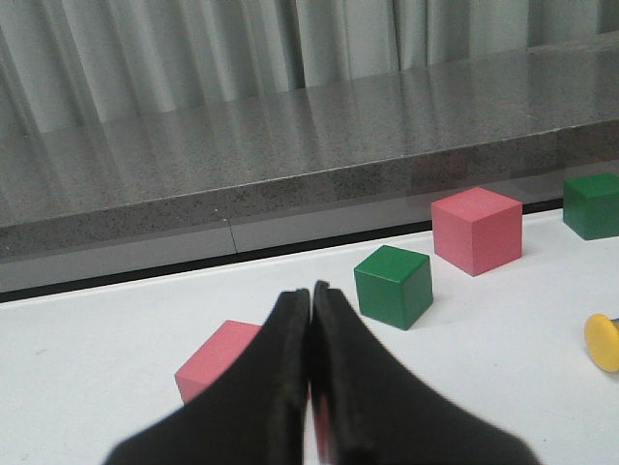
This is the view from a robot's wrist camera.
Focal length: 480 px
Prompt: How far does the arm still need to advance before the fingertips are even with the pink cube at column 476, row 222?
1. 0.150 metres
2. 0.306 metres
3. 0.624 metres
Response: 2.

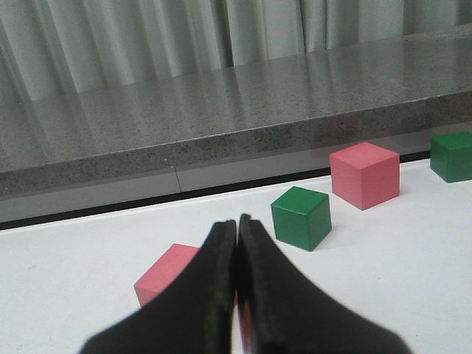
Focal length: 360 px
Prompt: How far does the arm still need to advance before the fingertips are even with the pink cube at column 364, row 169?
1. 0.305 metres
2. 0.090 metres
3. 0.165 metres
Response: 1.

